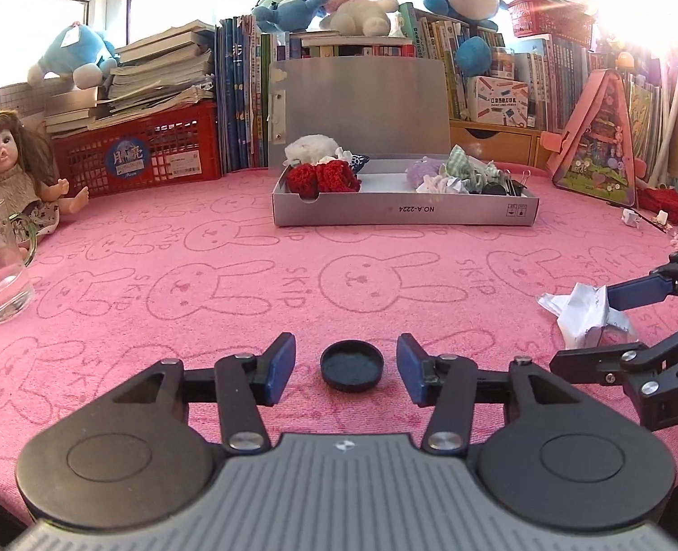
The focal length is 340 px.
**Question:** Give me the depth of the surface at column 492, row 307. Use a full sentence.
**Answer:** The z-distance from the camera to the surface at column 492, row 307 is 9 inches.

**Question:** Need to know the nearer one: the surface at column 492, row 239 or the surface at column 217, row 26. Use a full sentence.
**Answer:** Looking at the surface at column 492, row 239 and the surface at column 217, row 26, what sits nearer the lens is the surface at column 492, row 239.

**Question:** Which of the surface at column 240, row 22 and the surface at column 616, row 226 is the camera farther from? Use a full sentence.
**Answer:** In terms of distance to the camera, between the surface at column 240, row 22 and the surface at column 616, row 226 the larger belongs to the surface at column 240, row 22.

**Question:** Tell me the distance between the camera and the surface at column 577, row 310. Use a full sentence.
**Answer:** The image puts the surface at column 577, row 310 at a depth of 7 inches.

**Question:** does the surface at column 382, row 355 sit further than 15 inches away from the lens
**Answer:** no

**Question:** How distant is the surface at column 616, row 226 from the surface at column 240, row 22? Use a full sentence.
**Answer:** As the crow flies, the surface at column 240, row 22 to the surface at column 616, row 226 is 27 inches.

